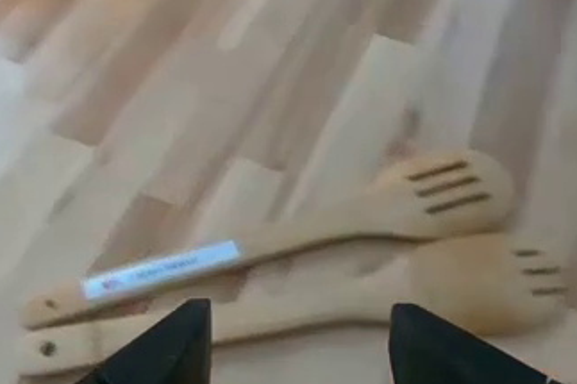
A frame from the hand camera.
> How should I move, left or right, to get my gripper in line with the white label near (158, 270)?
left
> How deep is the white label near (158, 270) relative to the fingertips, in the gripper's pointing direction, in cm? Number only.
20.6
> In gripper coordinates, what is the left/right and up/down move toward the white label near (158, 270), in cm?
left: 6.3; down: 7.5
